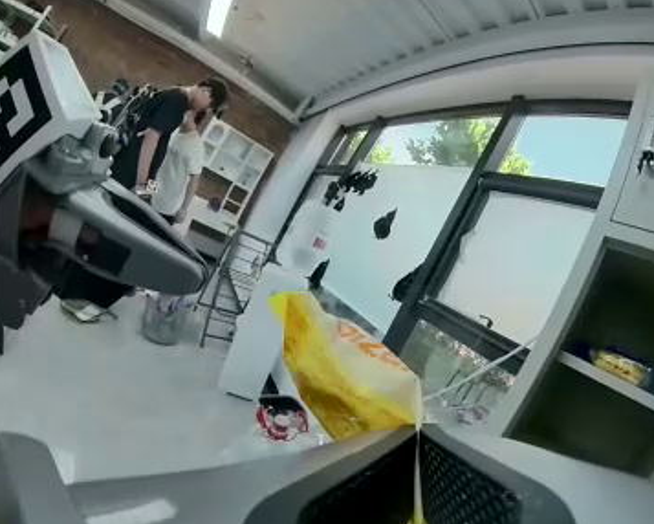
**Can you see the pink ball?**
No.

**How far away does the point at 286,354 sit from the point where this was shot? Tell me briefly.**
It's roughly 14.1 centimeters from the lens.

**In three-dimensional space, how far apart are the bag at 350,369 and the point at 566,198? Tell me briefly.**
That's roughly 138.1 centimeters.

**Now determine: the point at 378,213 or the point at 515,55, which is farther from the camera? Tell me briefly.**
My answer is the point at 378,213.

